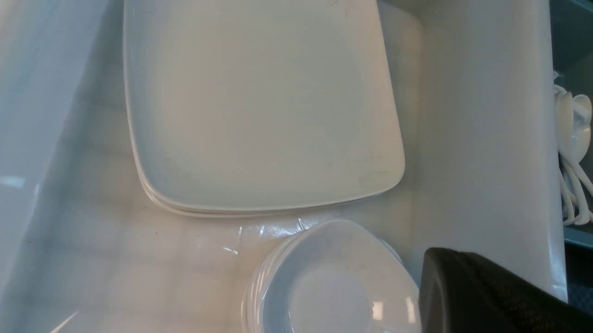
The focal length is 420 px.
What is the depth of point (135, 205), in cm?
34.3
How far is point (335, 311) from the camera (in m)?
0.331
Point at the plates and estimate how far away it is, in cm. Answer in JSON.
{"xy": [260, 107], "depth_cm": 37.2}
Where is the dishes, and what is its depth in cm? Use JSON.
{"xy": [334, 277], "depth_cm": 33.9}
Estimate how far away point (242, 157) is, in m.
0.354
